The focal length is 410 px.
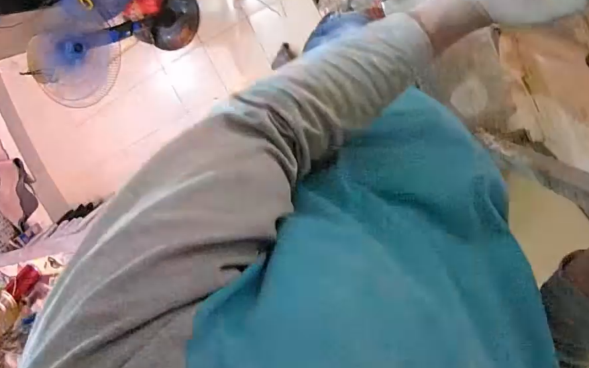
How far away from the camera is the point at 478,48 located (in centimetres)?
62.8

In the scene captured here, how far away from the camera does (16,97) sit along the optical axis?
225.5 cm

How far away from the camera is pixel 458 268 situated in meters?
0.27

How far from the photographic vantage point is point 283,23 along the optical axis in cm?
184.0

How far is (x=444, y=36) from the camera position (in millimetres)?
296

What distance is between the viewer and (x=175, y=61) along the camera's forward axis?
216.6 centimetres
